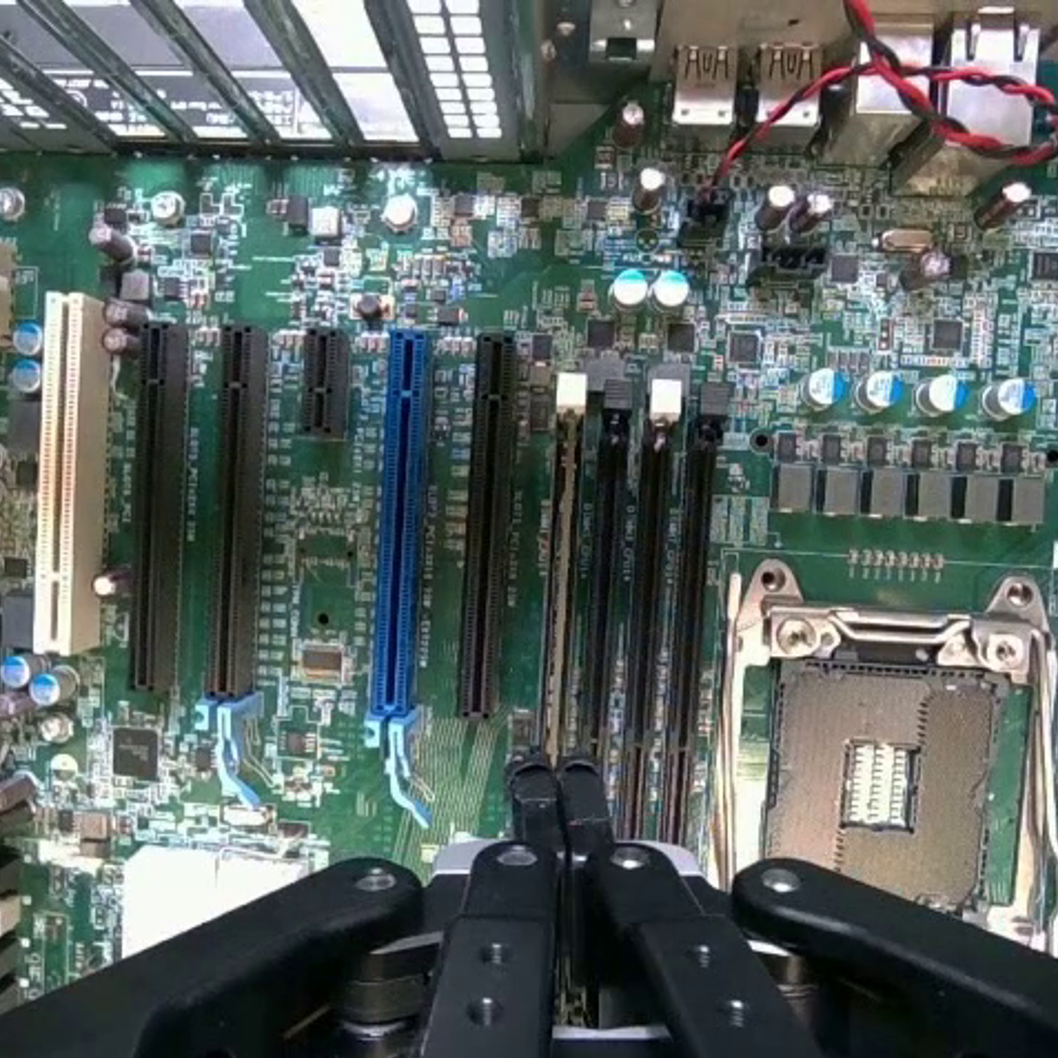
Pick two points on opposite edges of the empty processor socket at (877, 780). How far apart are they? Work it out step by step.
Real size ≈ 4.9 cm
Edge pixels: (776, 768), (985, 794)
Apparent size = √((985 - 776)² + (794 - 768)²) = 211 px
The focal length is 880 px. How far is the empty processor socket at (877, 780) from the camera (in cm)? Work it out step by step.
Distance = focal length × real size / apparent size = 880 × 4.9 / 211 = 20.4 cm
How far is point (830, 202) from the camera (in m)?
0.190
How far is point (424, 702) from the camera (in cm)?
21.5
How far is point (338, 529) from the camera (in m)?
0.215
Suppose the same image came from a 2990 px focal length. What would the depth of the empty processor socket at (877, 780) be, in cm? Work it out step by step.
Distance = focal length × real size / apparent size = 2990 × 4.9 / 211 = 69.4 cm
